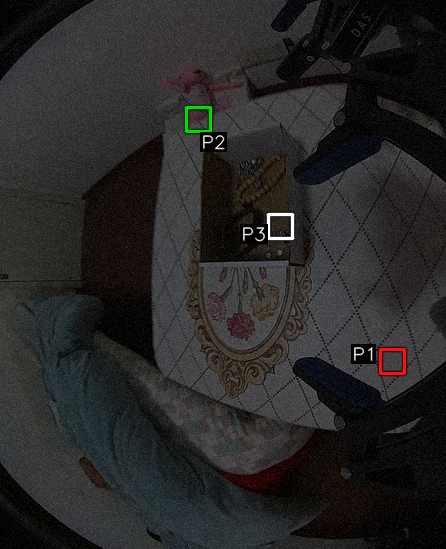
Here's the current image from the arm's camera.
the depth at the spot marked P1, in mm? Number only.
197

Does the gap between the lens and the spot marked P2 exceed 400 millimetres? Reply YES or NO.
YES.

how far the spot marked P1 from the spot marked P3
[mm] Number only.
244

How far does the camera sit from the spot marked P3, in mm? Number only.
281

